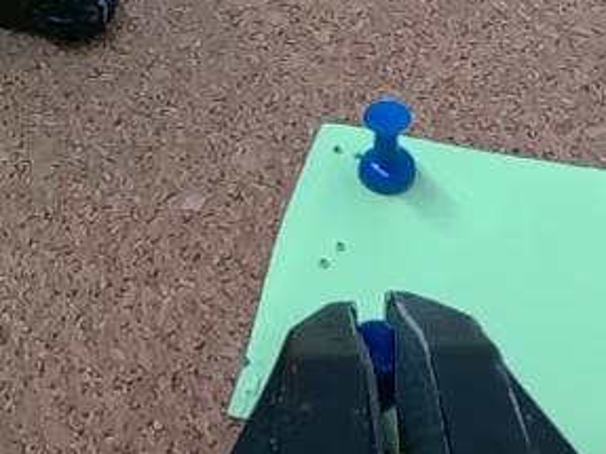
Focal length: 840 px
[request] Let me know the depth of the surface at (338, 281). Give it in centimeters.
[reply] 11.7 cm
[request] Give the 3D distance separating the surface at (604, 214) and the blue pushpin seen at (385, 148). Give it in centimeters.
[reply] 3.4 cm
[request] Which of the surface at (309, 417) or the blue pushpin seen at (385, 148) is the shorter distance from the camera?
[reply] the surface at (309, 417)
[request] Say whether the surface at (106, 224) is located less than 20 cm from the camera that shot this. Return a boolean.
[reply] true
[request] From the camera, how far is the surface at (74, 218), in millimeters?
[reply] 124 mm
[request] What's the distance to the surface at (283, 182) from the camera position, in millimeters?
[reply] 129 mm
